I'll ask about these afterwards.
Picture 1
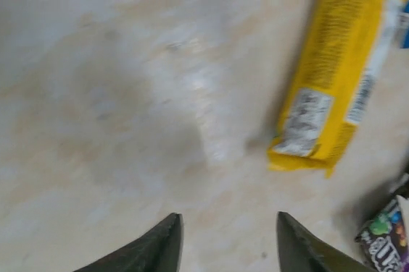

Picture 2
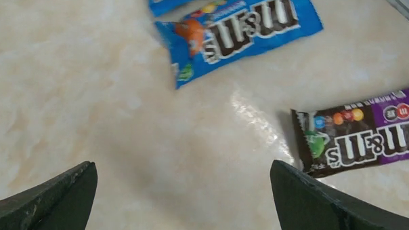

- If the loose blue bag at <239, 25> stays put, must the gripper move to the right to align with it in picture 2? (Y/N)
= Y
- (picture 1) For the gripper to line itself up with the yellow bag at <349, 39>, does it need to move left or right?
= right
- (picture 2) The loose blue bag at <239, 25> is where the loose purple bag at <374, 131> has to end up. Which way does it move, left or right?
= left
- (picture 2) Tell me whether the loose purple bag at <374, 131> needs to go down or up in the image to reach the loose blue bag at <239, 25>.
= up
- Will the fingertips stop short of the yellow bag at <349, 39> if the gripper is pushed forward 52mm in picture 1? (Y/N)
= Y
